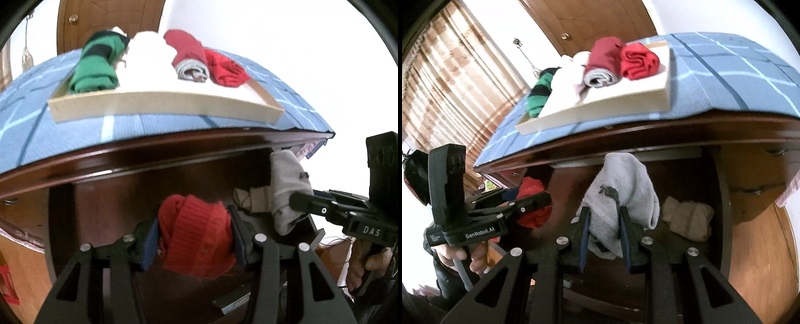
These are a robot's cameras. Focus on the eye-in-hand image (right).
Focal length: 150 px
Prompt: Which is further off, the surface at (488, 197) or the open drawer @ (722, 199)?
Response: The surface at (488, 197)

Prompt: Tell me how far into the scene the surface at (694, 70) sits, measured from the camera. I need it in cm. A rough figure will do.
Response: 16cm

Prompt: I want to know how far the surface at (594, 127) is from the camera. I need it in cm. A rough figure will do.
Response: 18cm

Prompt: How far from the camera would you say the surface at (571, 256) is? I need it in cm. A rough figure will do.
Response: 7cm

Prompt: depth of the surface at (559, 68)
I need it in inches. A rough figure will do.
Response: 11in

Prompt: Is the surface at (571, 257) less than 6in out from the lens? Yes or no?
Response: Yes

